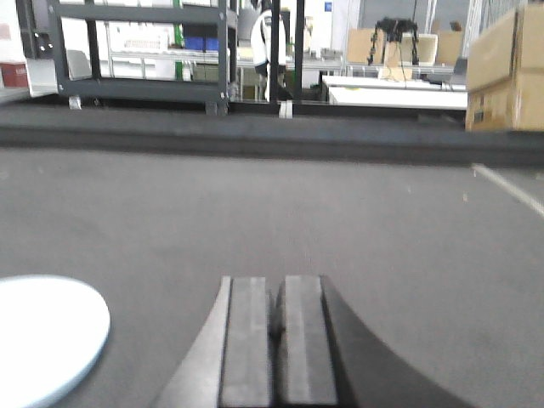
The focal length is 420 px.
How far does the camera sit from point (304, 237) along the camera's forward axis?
0.607 m

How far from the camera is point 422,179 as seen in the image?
86.8 cm

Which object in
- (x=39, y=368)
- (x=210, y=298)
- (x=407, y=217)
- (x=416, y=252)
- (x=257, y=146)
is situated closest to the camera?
(x=39, y=368)

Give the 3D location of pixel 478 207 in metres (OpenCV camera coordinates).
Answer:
(0.357, 0.030, 0.733)

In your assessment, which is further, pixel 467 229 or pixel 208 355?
pixel 467 229

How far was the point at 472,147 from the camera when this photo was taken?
0.953 meters

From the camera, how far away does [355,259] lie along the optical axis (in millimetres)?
550

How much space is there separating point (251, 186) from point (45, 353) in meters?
0.481

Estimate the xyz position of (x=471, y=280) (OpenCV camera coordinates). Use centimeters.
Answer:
(24.1, 10.9, 51.1)

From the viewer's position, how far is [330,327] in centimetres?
9.5

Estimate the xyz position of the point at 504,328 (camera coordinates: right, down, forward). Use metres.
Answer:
(0.232, 0.138, 0.423)

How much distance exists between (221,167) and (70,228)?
354mm

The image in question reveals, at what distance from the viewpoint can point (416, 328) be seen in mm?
421

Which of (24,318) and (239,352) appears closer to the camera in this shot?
(239,352)

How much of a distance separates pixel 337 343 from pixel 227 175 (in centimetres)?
76.4

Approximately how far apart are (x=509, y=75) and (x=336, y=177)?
45.1cm

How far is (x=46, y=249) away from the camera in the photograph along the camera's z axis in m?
0.545

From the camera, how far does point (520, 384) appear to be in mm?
352

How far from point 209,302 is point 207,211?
0.251 meters

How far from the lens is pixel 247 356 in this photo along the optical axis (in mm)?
86

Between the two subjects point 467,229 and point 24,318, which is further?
point 467,229

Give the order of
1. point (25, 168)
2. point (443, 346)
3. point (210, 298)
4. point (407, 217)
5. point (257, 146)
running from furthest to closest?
point (257, 146)
point (25, 168)
point (407, 217)
point (210, 298)
point (443, 346)

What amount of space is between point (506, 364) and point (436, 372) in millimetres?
68
